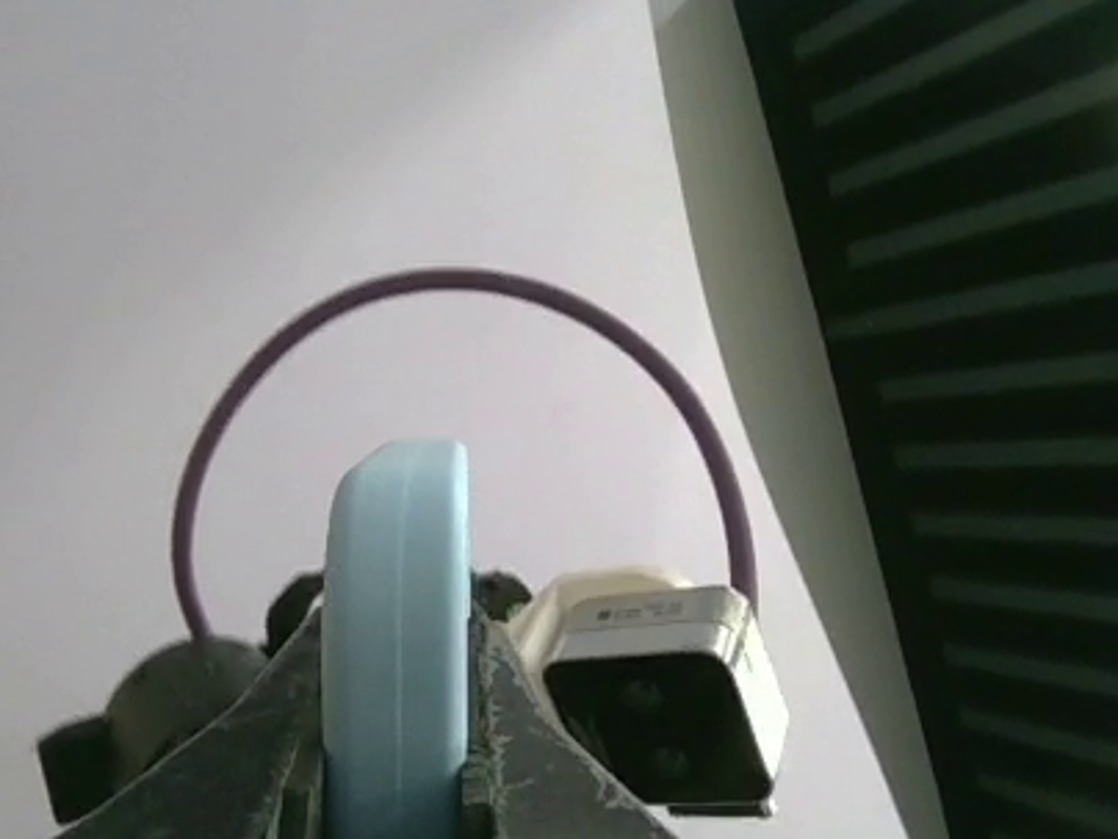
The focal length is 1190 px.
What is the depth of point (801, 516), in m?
2.631
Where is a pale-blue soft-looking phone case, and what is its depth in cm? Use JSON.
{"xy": [399, 505], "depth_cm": 10.9}
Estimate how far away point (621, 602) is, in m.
0.253
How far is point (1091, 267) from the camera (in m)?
2.149
